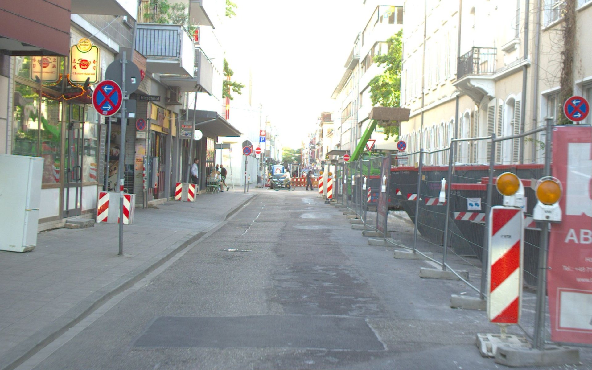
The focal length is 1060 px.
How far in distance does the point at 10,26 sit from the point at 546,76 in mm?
19520

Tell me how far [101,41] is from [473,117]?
20.8 meters

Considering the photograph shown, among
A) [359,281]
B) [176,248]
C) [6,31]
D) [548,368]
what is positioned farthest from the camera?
[176,248]

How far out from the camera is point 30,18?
14.8 meters

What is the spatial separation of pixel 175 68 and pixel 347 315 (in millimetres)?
20298

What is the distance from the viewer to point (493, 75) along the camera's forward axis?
124 ft

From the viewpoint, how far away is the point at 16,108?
17.2m

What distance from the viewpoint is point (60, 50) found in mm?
15891

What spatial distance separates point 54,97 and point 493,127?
830 inches

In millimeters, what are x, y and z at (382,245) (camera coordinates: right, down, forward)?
(2095, 1510, 25088)

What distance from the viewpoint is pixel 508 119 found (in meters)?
34.7

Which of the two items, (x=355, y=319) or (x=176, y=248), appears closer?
(x=355, y=319)

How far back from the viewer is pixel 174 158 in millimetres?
41704

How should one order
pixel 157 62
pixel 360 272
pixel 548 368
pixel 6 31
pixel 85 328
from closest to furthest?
1. pixel 548 368
2. pixel 85 328
3. pixel 6 31
4. pixel 360 272
5. pixel 157 62

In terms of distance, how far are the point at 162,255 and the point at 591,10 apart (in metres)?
13.0

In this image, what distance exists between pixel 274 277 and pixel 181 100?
963 inches

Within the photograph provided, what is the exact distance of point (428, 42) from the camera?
189ft

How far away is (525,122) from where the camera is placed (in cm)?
3185

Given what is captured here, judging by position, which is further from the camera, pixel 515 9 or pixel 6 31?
pixel 515 9

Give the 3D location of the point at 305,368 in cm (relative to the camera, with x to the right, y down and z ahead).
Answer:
(10, 155, 884)

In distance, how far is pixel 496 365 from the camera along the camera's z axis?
893 cm

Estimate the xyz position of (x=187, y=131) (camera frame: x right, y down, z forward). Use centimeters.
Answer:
(-450, -208, 4457)

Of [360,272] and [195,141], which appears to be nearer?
[360,272]
